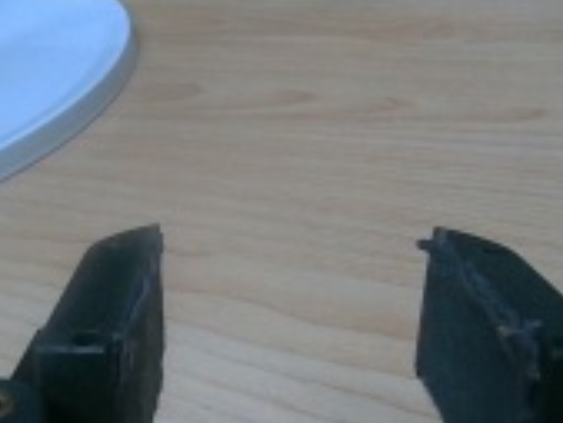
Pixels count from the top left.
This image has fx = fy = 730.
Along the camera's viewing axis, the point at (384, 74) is 11.9 inches out.
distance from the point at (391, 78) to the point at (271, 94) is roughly 1.9 inches
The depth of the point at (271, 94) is 11.8 inches.
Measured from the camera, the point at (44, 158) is 11.2 inches away.
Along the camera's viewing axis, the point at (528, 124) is 10.3 inches out.
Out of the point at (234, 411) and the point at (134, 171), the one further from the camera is the point at (134, 171).
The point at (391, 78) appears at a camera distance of 11.8 inches.
